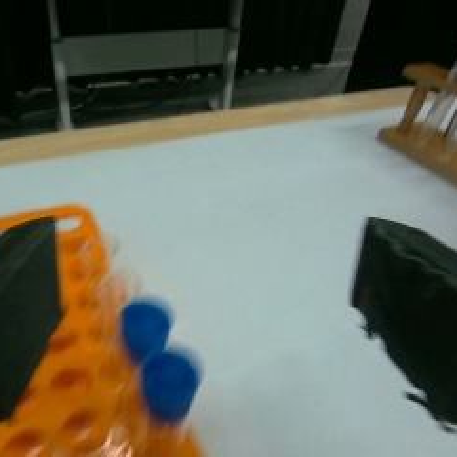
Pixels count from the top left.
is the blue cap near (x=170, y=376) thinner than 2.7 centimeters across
yep
